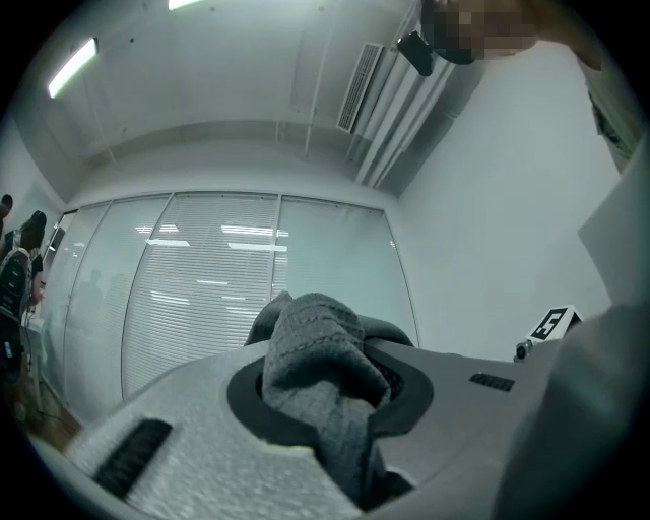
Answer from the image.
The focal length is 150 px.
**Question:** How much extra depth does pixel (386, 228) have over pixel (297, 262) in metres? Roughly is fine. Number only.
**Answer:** 0.4

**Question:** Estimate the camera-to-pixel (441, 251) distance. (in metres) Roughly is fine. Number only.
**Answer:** 1.1

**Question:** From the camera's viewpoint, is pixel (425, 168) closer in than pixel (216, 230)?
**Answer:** No

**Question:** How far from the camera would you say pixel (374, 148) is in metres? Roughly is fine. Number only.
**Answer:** 1.3

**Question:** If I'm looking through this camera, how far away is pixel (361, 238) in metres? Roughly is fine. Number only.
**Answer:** 1.3

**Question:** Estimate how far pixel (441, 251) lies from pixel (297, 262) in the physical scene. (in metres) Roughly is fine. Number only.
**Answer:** 1.2

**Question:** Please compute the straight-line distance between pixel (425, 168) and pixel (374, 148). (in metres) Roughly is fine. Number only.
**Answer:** 0.6

